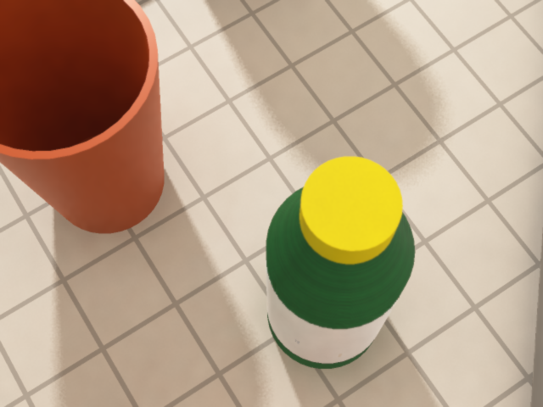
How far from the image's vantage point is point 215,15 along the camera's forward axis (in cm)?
42.1

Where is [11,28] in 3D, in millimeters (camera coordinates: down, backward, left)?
(-68, -309, 101)

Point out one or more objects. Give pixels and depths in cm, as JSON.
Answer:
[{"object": "cup", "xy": [77, 98], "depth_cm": 36.3}]

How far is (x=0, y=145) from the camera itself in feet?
0.891

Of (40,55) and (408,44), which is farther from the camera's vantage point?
(408,44)

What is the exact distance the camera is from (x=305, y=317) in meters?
0.274

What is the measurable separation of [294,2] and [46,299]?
199 millimetres

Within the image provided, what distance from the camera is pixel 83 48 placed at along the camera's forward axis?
333mm

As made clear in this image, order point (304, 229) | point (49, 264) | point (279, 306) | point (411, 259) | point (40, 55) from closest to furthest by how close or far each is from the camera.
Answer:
1. point (304, 229)
2. point (411, 259)
3. point (279, 306)
4. point (40, 55)
5. point (49, 264)

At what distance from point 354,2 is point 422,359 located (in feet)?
0.627

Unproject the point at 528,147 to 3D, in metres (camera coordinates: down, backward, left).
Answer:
(-0.027, -0.393, -0.127)

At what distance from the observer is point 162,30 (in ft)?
1.370

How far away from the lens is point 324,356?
1.066 feet

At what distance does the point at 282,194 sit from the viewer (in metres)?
0.384

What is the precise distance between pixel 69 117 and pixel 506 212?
0.693ft

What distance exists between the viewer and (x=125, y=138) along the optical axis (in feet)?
0.929

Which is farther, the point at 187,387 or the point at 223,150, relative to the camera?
the point at 223,150

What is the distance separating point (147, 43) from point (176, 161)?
0.105m
